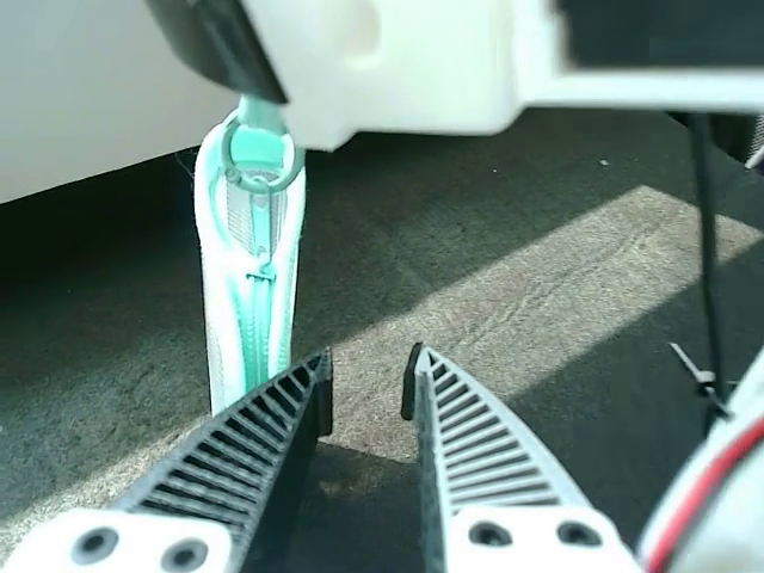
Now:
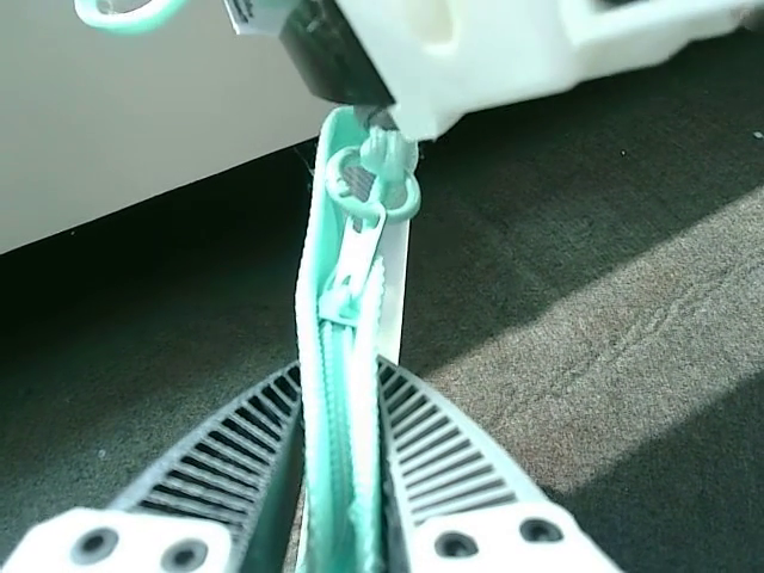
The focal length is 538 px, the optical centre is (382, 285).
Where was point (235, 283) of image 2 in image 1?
[137, 273]
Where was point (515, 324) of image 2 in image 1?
[393, 313]
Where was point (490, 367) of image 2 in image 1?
[369, 349]
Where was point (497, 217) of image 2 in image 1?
[384, 222]
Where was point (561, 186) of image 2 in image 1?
[441, 197]
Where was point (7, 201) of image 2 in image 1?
out of view
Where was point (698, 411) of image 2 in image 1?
[536, 384]
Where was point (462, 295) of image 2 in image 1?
[349, 288]
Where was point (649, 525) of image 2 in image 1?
hidden
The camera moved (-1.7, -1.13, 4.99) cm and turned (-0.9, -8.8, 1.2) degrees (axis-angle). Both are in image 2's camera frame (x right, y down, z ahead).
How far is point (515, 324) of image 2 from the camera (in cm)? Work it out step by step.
Same point in image 1: (393, 313)
Lens distortion: small
Corrected for the turn = (393, 313) rotated by (0.9, 8.8, -1.2) degrees = (477, 304)
Shift in x = 477 − 515 = -38 px
Pixels from centre = 477 − 382 = 95 px
Depth = (focal length × move right − pixels from centre × move ahead) / shift = (538 × (-1.7) − 95 × 4.99) / (-38) = (-914.6 − 474.05) / (-38) = -1388.65 / (-38) = 36.5 cm
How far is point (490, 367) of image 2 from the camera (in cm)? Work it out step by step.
Same point in image 1: (369, 349)
Lens distortion: small
Corrected for the turn = (369, 349) rotated by (0.9, 8.8, -1.2) degrees = (453, 340)
Shift in x = 453 − 490 = -37 px
Pixels from centre = 453 − 382 = 71 px
Depth = (focal length × move right − pixels from centre × move ahead) / shift = (538 × (-1.7) − 71 × 4.99) / (-37) = (-914.6 − 354.29) / (-37) = -1268.89 / (-37) = 34.3 cm
